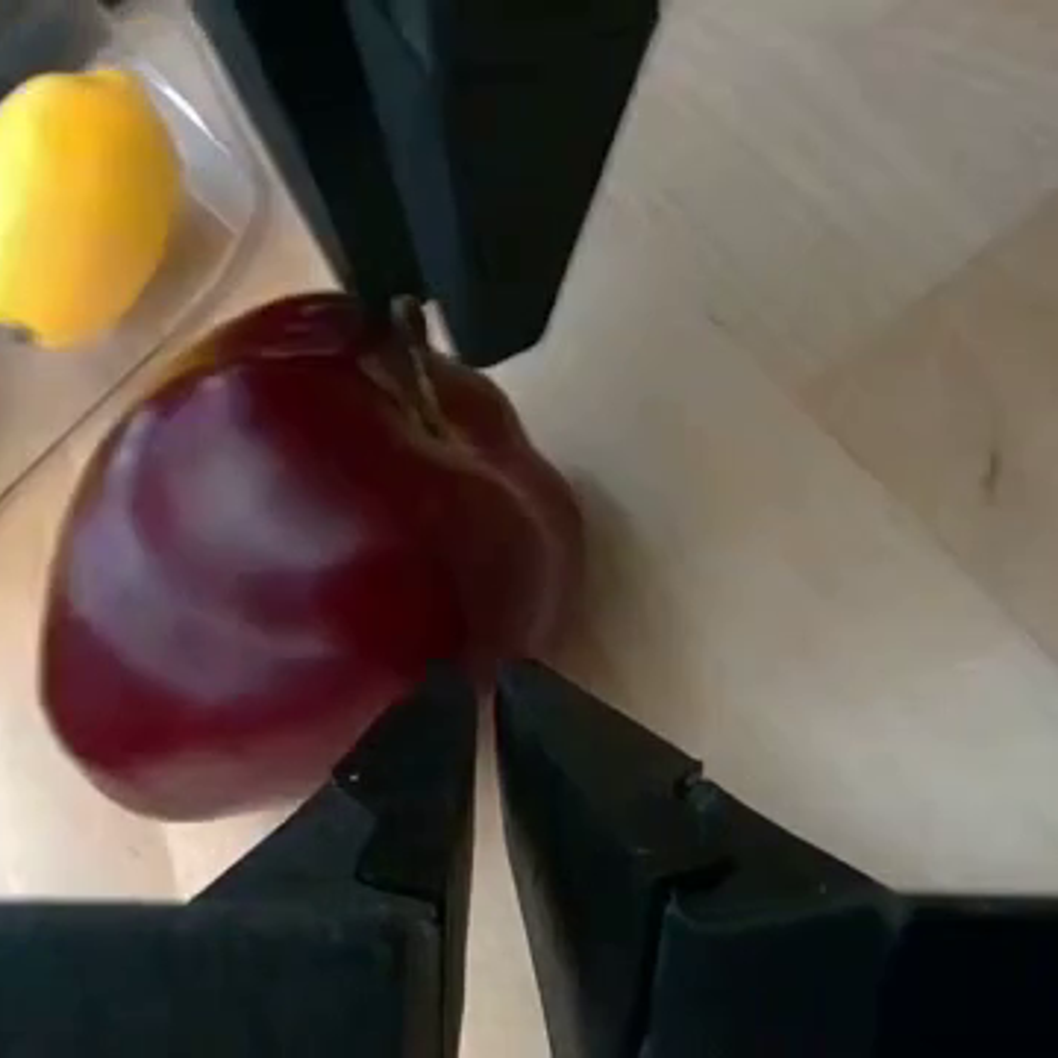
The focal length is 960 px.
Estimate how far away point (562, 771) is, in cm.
7.8
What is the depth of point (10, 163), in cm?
21.8
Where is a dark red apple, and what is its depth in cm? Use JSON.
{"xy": [321, 542], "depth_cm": 11.2}
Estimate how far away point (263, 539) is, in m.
0.12
